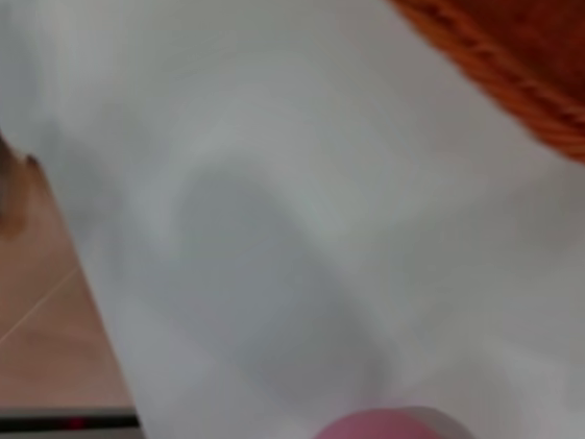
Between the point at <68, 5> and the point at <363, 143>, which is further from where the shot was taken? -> point at <68, 5>
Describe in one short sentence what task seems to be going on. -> The camera is moving over a tabletop, possibly to pick up or place an item, but the exact task isn't clear.
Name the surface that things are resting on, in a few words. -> A smooth white tabletop
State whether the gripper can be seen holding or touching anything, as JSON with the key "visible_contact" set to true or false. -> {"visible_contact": false}
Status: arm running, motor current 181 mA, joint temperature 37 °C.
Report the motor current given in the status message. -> 181 mA
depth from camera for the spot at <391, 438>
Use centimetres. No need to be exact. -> 26
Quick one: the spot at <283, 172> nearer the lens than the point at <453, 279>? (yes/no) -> No
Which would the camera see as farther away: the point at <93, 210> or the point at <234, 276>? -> point at <93, 210>
